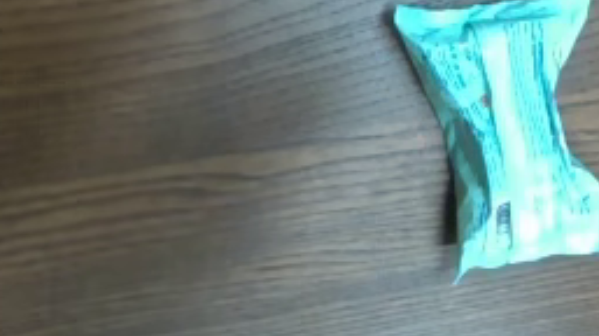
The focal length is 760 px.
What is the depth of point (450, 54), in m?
0.335
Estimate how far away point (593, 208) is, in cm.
34.1
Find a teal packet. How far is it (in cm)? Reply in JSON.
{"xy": [485, 50], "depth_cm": 33.6}
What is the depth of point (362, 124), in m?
0.350
